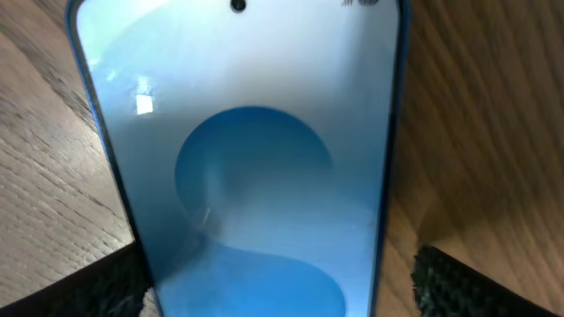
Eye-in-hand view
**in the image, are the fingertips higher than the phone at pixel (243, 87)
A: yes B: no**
B

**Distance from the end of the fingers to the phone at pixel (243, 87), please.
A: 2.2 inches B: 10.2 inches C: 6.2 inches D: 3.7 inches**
A

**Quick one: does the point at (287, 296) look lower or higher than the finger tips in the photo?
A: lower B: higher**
A

